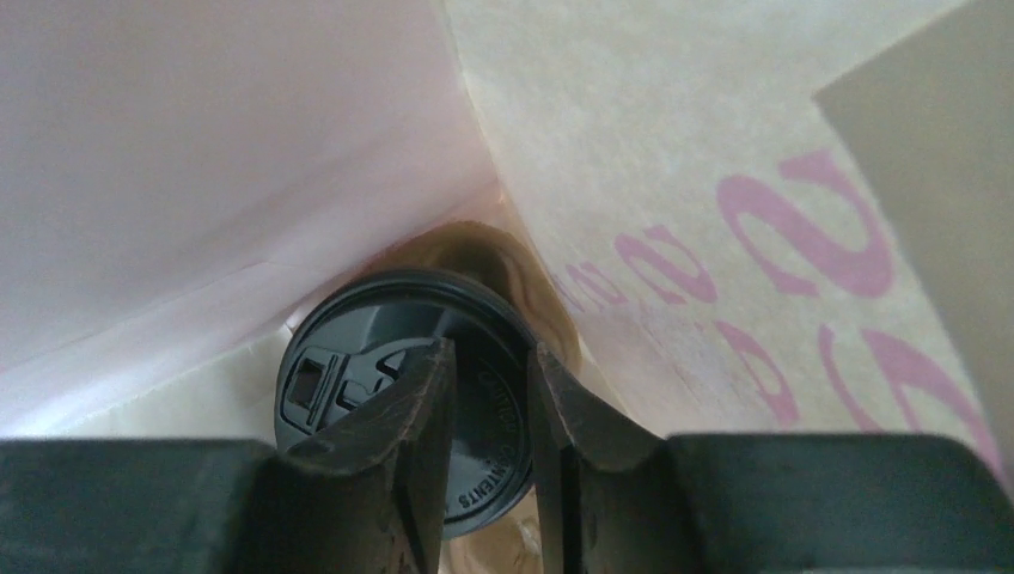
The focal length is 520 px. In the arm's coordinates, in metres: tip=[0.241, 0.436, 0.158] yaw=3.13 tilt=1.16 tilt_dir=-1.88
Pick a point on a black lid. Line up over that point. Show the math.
Black lid: pixel (392, 311)
Spot straight below the gripper: (490, 356)
Offset right in the picture ≈ -0.022 m
Offset up in the picture ≈ 0.014 m
Picture right, in the arm's axes = (cos(yaw), sin(yaw)) = (cos(3.13), sin(3.13)) = (-1.000, 0.012)
Picture up, in the arm's axes = (-sin(yaw), cos(yaw)) = (-0.012, -1.000)
Move = offset right · picture right + offset up · picture up = -0.022 · (-1.000, 0.012) + 0.014 · (-0.012, -1.000) = (0.022, -0.014) m
Goal = tip + move = (0.241, 0.436) + (0.022, -0.014) = (0.263, 0.422) m
Distance to move = √(0.022² + (-0.014)²) = 0.026 m
Lined up before the move (within 0.02 m)? 0.026 ≥ 0.02, so no
